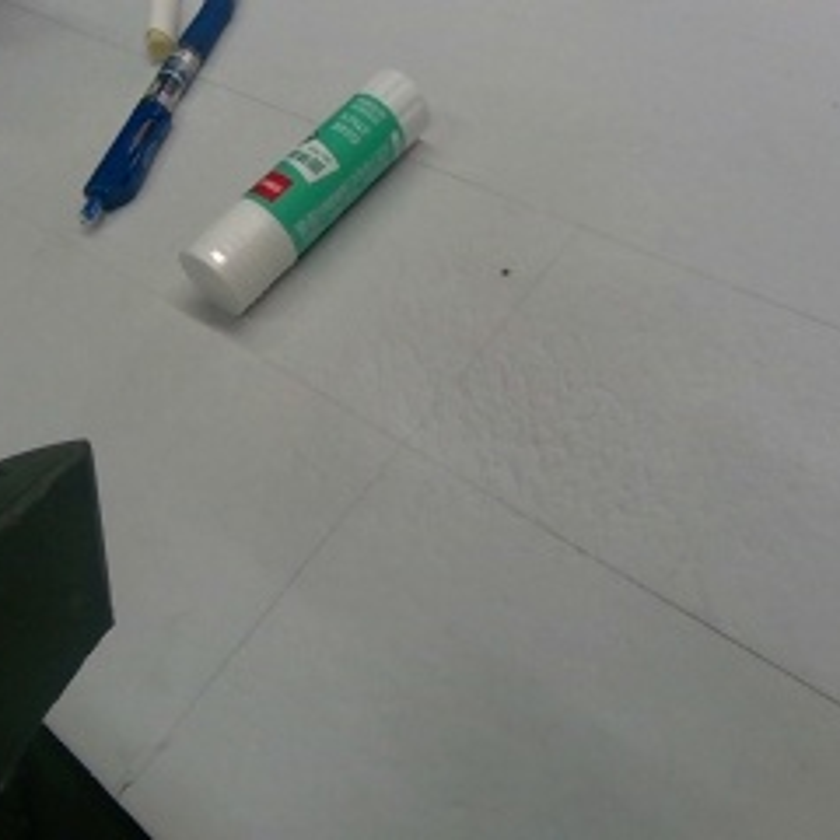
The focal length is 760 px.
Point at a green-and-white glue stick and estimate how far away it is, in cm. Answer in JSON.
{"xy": [306, 166], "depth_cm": 23.5}
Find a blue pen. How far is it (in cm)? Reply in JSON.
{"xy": [145, 120], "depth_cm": 28.6}
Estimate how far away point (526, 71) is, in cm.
28.2
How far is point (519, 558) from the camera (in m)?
0.186
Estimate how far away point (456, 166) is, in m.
0.261
